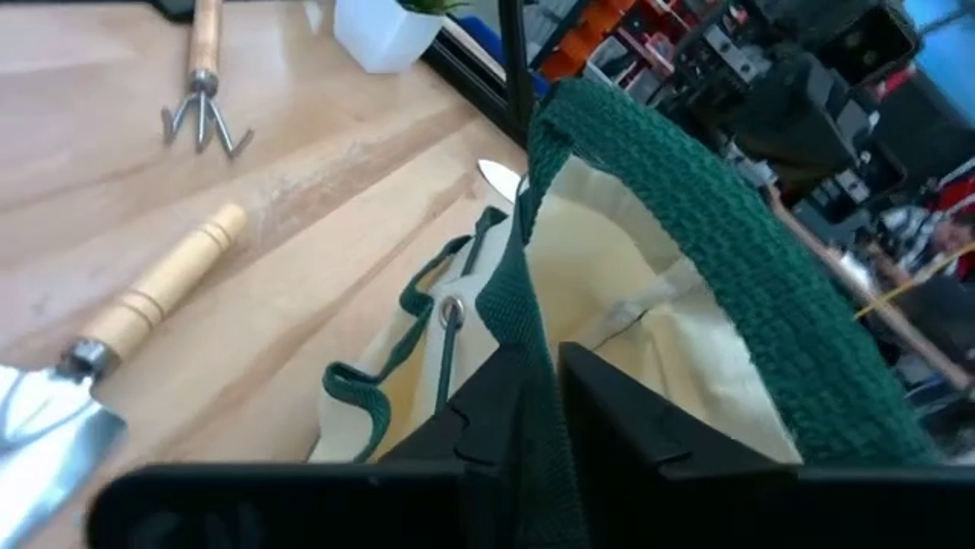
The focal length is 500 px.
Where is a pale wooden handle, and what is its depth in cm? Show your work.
Position in the image: (119, 328)
Opposite edges: (154, 265), (184, 295)
Apparent span = √((184 - 154)² + (295 - 265)²) = 42 px
Actual span ≈ 1.6 cm
Depth = focal length × actual span / apparent span = 500 × 1.6 / 42 = 19.0 cm
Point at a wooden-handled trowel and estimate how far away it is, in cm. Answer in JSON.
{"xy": [63, 429], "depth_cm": 16.0}
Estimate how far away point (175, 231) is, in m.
0.23
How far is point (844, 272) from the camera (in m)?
1.81
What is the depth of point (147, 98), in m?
0.27
